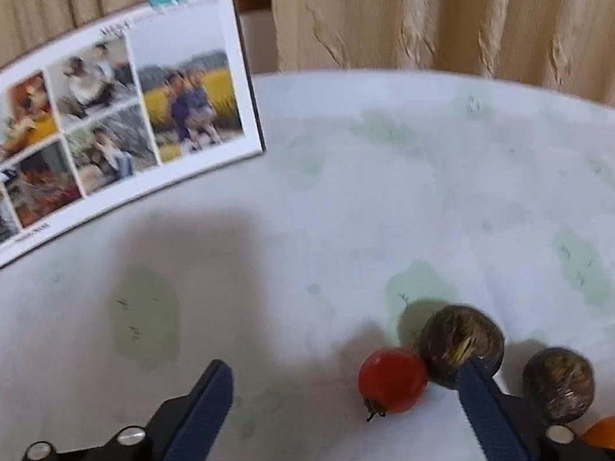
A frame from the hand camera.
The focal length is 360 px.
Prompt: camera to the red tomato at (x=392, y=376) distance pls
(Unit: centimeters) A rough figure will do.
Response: about 14 cm

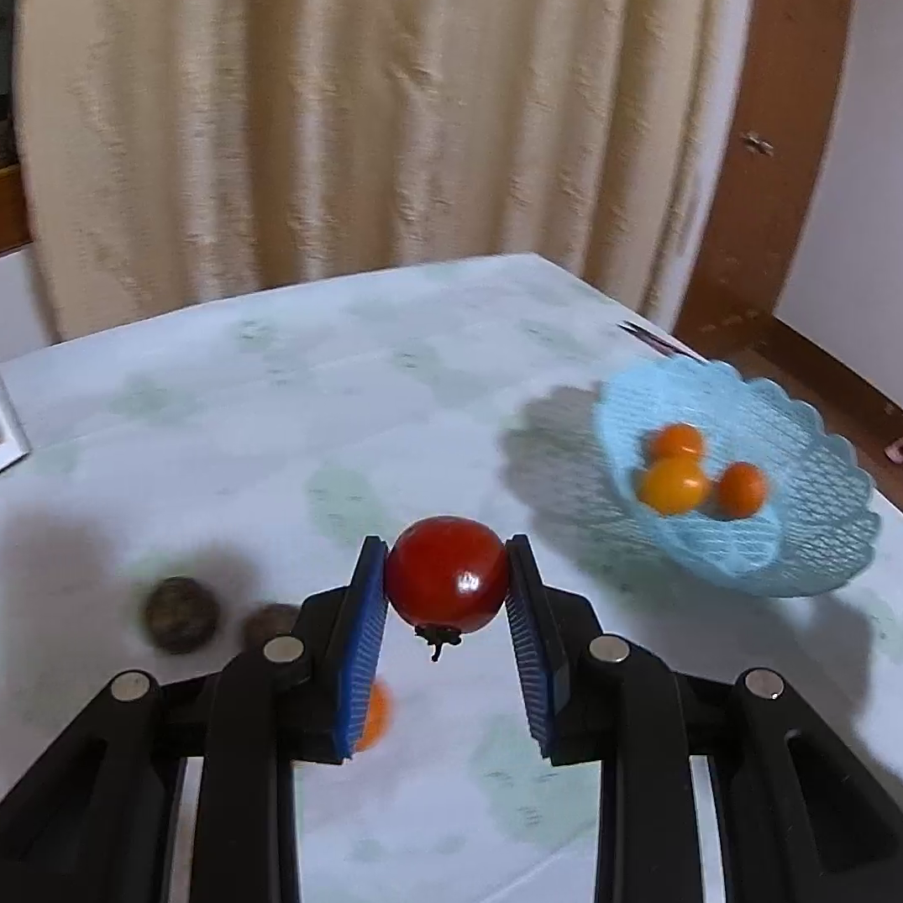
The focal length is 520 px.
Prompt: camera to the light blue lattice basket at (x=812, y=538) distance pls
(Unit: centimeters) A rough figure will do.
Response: about 28 cm

